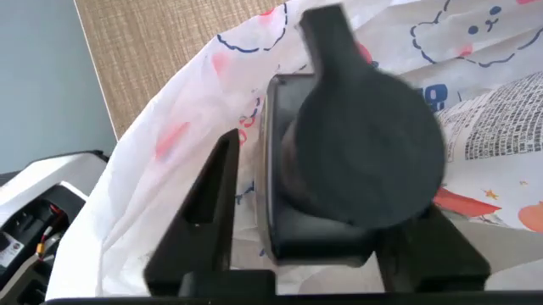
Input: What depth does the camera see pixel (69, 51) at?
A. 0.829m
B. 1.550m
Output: A
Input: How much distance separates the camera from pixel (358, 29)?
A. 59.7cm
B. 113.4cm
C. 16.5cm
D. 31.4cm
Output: C
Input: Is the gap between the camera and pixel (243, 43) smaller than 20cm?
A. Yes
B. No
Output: A
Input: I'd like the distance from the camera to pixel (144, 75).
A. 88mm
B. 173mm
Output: B
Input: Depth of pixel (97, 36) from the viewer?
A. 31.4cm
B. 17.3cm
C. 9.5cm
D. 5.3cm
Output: B
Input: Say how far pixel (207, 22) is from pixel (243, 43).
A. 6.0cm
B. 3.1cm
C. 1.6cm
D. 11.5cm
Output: A
